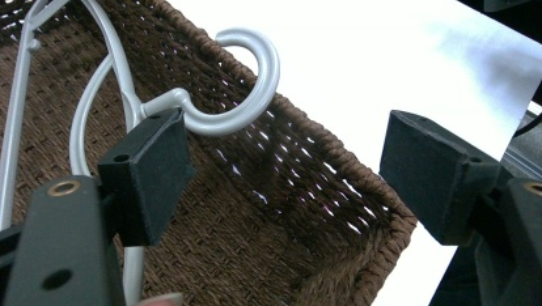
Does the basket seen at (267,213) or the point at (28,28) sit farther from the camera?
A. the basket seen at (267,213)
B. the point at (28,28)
B. the point at (28,28)

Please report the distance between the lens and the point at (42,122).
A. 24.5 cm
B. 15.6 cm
A. 24.5 cm

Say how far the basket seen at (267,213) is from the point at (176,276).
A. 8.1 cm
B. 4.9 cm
A. 8.1 cm

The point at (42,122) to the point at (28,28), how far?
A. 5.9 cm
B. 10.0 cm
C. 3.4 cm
B. 10.0 cm

